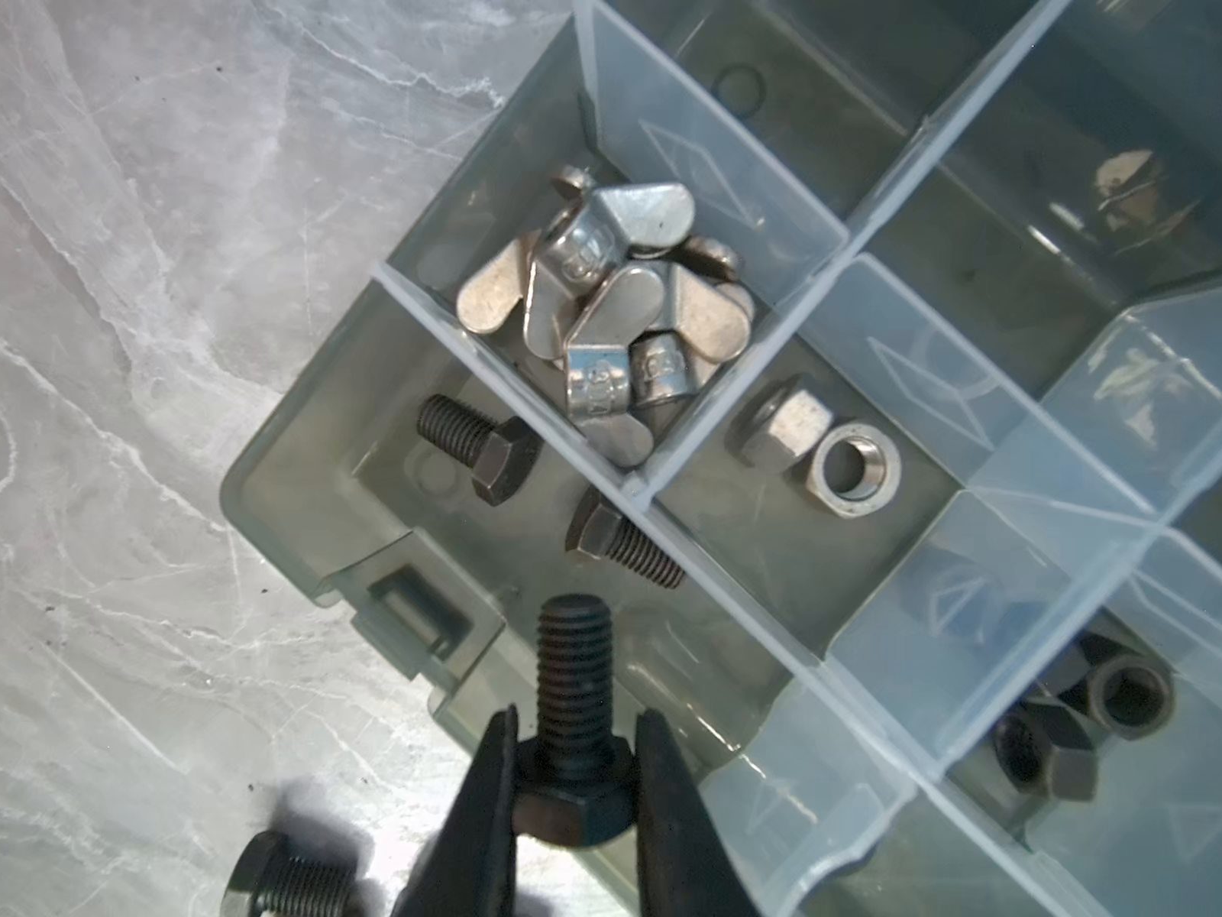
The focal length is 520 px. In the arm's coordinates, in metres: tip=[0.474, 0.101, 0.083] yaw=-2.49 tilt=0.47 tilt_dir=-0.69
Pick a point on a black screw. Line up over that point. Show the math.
Black screw: at (574, 684)
Going straight down, the gripper lands at: (573, 739)
Gap right in the picture ~ 0.002 m
Gap up in the picture ~ 0.012 m
Picture right, in the arm's axes = (cos(yaw), sin(yaw)) = (cos(-2.49), sin(-2.49)) = (-0.795, -0.606)
Picture up, in the arm's axes = (-sin(yaw), cos(yaw)) = (0.606, -0.795)
Move = gap right * picture right + gap up * picture up = 0.002 * (-0.795, -0.606) + 0.012 * (0.606, -0.795) = (0.006, -0.011) m
Goal = tip + move = (0.474, 0.101) + (0.006, -0.011) = (0.480, 0.090) m
Distance to move = sqrt(0.006**2 + (-0.011)**2) = 0.013 m
Already lined up (within 0.02 m)? 0.013 < 0.02, so yes
